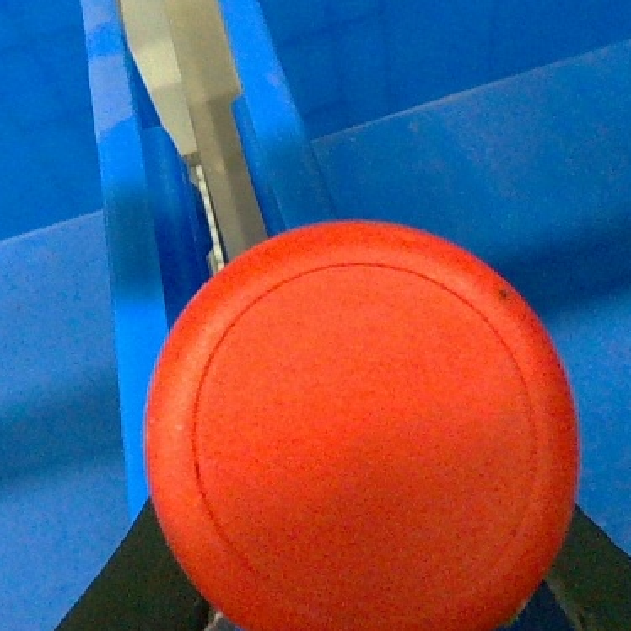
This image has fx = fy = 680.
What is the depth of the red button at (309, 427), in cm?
6.0
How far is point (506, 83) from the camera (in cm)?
41.6
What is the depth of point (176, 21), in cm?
49.9
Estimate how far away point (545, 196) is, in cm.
37.3
